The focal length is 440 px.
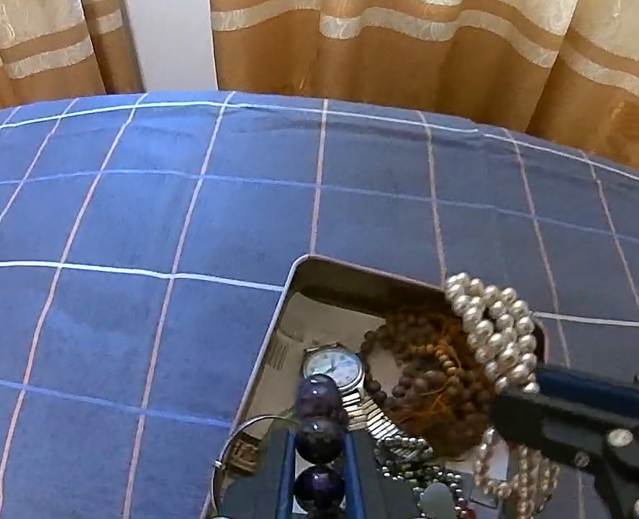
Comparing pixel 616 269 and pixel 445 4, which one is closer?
pixel 616 269

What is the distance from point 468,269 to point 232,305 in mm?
163

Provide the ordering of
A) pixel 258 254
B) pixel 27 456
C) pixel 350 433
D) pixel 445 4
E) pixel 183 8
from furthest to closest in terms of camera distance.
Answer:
pixel 183 8 > pixel 445 4 > pixel 258 254 > pixel 27 456 > pixel 350 433

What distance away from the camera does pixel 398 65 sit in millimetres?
661

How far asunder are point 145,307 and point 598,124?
0.811 meters

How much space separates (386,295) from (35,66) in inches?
26.80

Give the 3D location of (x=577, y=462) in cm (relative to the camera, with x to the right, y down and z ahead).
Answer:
(7.4, 5.5, 10.0)

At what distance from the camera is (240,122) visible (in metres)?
0.370

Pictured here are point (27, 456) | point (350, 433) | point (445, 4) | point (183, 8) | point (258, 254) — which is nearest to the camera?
point (350, 433)

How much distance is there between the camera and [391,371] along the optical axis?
25.2 centimetres

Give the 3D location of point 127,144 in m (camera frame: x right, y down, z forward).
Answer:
(-0.166, -0.106, 0.355)

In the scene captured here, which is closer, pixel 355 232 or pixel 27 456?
pixel 27 456

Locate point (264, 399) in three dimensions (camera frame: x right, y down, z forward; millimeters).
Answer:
(-30, 76, 230)

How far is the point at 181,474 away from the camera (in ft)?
0.684

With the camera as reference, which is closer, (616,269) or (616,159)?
(616,269)

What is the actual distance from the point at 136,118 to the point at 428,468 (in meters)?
0.372

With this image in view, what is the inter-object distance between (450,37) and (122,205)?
556 millimetres

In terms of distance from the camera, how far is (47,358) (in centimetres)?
24.0

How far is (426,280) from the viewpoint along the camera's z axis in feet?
0.958

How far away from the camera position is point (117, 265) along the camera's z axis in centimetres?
28.4

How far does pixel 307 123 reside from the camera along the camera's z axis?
14.60 inches

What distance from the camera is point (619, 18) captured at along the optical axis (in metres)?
0.517

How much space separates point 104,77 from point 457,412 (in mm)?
771
